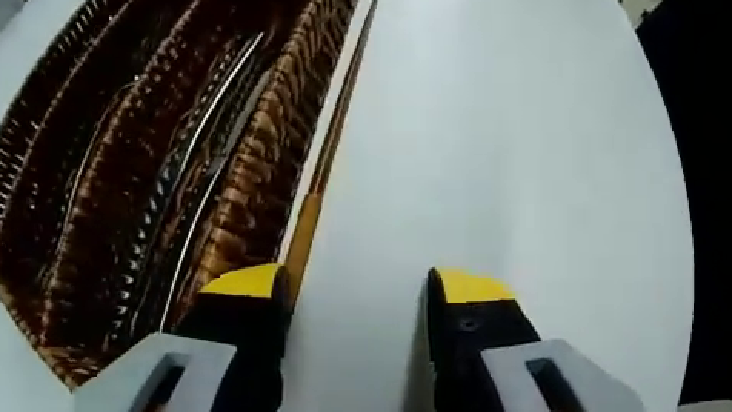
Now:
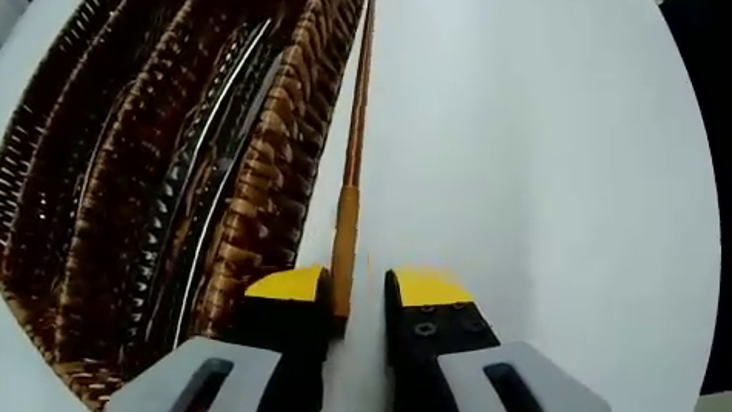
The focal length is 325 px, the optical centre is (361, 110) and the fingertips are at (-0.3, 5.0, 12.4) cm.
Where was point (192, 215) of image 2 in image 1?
[182, 214]
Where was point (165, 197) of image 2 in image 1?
[156, 195]
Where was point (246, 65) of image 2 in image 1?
[239, 74]
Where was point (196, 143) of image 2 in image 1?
[188, 145]
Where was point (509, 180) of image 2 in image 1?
[483, 188]
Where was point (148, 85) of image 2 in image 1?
[146, 86]
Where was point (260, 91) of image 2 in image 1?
[251, 99]
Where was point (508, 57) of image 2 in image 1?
[487, 74]
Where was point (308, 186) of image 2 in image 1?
[292, 188]
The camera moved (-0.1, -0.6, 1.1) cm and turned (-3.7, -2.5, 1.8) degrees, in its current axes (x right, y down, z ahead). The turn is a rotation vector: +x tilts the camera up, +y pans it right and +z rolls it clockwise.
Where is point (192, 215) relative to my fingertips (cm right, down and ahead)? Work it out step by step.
Match in image 1: (182, 214)
Lens distortion: significant, but it mostly cancels in the depth
Without the rotation = (182, 214) rotated by (3.7, 2.5, -1.8) degrees = (206, 194)
Parallax in y = 194 - 215 = -21 px
Pixels from centre = 194 - 110 = 84 px
Depth = (focal length · move down - pixels from centre · move ahead) / parallax = (325 · (-0.6) - 84 · 1.1) / (-21) = (-195 - 92.4) / (-21) = -287.4 / (-21) = 13.7 cm
Right of the camera ≈ -8.2 cm
Down from the camera ≈ 5.1 cm
From the fingertips = (right, down, depth) - fingertips = (-8.2, 5.1, 13.7) - (-0.3, 5.0, 12.4) = (-7.9, 0.1, 1.3) cm
Would the fingertips close on that exact spot? no
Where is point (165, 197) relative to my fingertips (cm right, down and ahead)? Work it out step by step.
Match in image 1: (156, 195)
Lens distortion: too large to triangulate
Depth by eye ≈ 14.0 cm
Right of the camera ≈ -10.0 cm
Down from the camera ≈ 4.5 cm
From the fingertips = (right, down, depth) - fingertips = (-10.0, 4.5, 14.0) - (-0.3, 5.0, 12.4) = (-9.7, -0.5, 1.6) cm
Would the fingertips close on that exact spot? no
